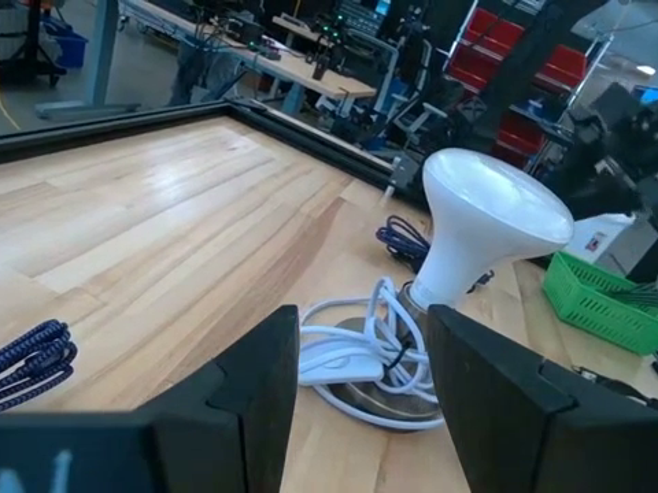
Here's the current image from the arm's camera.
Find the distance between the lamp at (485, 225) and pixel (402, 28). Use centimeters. 484.1
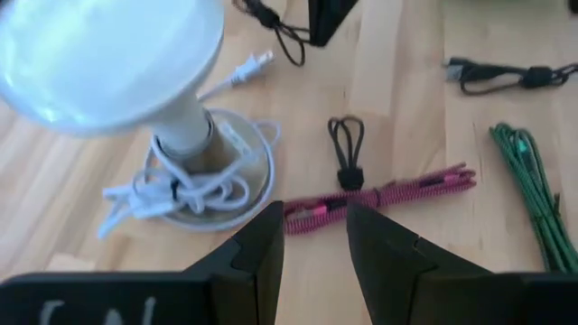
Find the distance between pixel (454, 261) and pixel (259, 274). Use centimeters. 4.2
